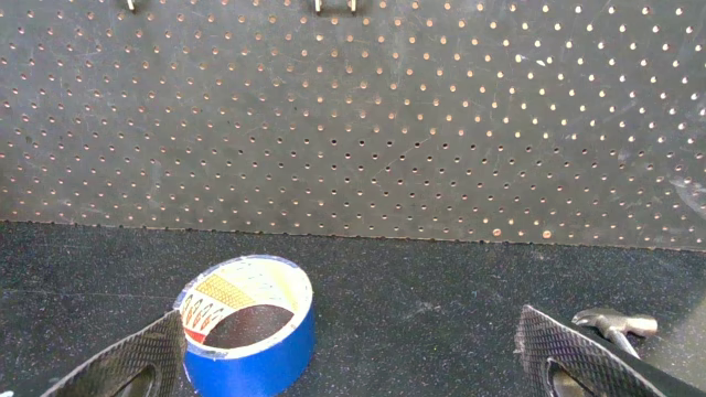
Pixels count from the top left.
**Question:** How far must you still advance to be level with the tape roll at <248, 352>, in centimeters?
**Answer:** About 6.7 centimeters

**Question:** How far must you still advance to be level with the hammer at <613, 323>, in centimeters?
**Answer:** About 12.2 centimeters

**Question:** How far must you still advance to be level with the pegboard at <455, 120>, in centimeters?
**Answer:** About 24.3 centimeters

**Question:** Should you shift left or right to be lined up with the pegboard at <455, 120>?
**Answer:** Right

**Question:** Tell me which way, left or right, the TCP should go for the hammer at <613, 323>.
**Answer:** Right

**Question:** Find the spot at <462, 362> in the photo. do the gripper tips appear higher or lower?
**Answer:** Higher

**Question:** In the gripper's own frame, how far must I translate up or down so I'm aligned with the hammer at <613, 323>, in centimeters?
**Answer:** Down: 13.2 centimeters

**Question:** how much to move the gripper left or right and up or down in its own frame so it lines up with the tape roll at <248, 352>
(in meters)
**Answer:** Left: 0.060 meters; down: 0.101 meters

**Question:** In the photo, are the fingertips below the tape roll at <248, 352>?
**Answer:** No

